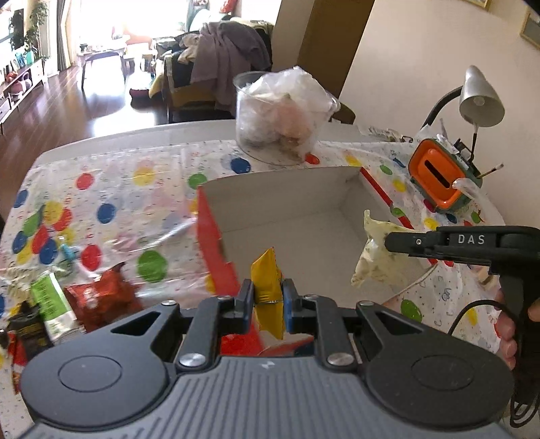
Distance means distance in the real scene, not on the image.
I'm wondering how far the point at (164, 174) is from the point at (157, 244).
16.4 cm
Please report the distance between the lens and the point at (372, 343).
7.1 cm
Is the point at (107, 95) at a shallower depth than the point at (373, 65)? Reply YES or NO.
NO
I'm wondering how far the point at (372, 343) is from the point at (373, 65).
129.2 cm
Roughly how much farther back than the point at (157, 244) is the point at (321, 225)?
9.0 cm
What is the distance between the camera and the point at (164, 174)?
45.0 cm
How far away from the viewer does the point at (96, 263) sit?
30.6 cm
Find the real distance, not the image one, between the point at (107, 95) and the point at (321, 225).
301.7 cm
